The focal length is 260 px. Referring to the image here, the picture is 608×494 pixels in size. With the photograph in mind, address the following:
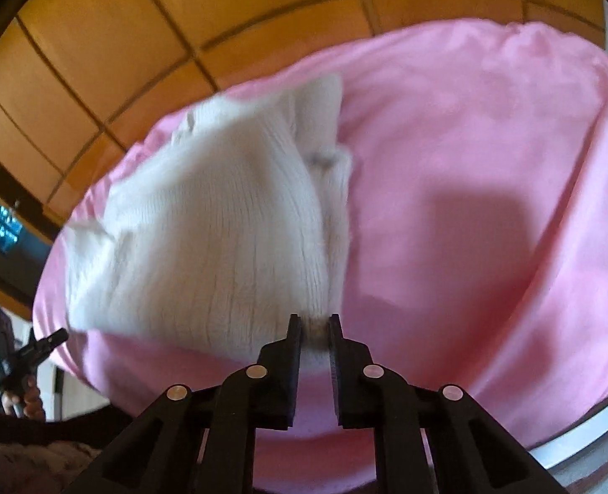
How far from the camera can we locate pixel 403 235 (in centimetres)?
18.2

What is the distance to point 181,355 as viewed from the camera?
19.3cm

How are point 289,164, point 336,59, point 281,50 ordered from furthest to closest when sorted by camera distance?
point 281,50 → point 336,59 → point 289,164

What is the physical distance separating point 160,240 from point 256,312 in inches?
6.35

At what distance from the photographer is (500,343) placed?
0.117 meters

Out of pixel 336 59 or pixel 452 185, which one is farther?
pixel 336 59

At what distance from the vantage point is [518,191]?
0.156 m

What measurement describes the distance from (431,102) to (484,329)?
26.3 cm

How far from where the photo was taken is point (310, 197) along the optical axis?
18.5cm

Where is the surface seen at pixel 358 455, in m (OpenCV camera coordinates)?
(0.032, 0.130, 0.118)

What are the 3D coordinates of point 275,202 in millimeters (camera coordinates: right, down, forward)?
(-22, -34, 198)

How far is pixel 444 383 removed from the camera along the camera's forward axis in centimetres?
12.5

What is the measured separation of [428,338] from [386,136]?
0.665ft

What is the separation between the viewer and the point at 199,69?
481 millimetres

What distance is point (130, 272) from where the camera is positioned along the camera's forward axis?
0.810 ft

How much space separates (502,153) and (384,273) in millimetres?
171

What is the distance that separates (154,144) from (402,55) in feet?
1.894

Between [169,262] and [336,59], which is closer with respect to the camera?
[169,262]

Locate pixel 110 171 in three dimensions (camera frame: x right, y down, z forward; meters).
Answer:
(-0.716, -0.287, 0.722)

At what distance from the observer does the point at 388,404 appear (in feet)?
0.196

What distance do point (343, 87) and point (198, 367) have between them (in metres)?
0.391

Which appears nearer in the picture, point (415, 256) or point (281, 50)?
point (415, 256)

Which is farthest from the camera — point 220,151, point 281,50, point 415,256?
point 281,50
